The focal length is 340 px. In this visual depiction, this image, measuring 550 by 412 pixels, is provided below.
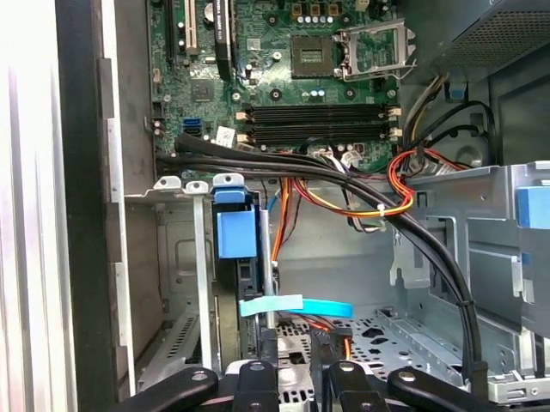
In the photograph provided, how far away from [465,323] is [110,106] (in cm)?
25.4

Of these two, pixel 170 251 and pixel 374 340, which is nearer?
pixel 374 340

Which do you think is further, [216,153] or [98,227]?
[216,153]

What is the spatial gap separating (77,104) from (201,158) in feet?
0.34

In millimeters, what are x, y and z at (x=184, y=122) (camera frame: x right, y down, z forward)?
(-86, -83, 322)

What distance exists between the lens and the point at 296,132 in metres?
0.33

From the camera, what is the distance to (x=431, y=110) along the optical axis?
0.35 metres

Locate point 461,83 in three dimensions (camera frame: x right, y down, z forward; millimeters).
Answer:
(198, -135, 359)

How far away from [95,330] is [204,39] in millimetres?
277

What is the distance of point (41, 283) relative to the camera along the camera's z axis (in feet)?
1.10

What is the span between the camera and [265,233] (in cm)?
20.7

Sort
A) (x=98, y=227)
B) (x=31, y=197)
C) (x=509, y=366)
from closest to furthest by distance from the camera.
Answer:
1. (x=98, y=227)
2. (x=509, y=366)
3. (x=31, y=197)

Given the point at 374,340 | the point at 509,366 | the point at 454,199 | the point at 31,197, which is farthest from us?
the point at 31,197

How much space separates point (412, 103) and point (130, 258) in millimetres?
313

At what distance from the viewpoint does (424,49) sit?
303 mm

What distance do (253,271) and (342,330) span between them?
0.07m

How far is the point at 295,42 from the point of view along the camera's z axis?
0.34m

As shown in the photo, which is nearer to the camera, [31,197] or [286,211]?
[286,211]

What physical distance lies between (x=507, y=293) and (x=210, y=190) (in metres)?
0.20

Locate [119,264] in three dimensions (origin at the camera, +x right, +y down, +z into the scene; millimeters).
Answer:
(-82, 29, 179)

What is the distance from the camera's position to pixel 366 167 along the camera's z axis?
0.34m

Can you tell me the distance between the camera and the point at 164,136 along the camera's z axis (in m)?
0.33

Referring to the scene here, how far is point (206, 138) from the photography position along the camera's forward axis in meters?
0.32
